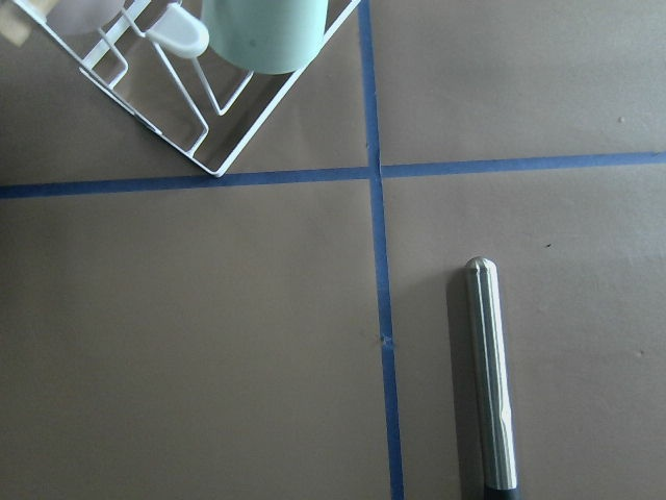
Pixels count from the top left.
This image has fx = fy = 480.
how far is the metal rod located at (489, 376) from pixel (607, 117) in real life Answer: Roughly 9.2 inches.
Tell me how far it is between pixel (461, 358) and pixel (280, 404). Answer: Roughly 5.7 inches.
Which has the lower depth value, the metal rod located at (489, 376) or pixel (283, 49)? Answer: Pixel (283, 49).
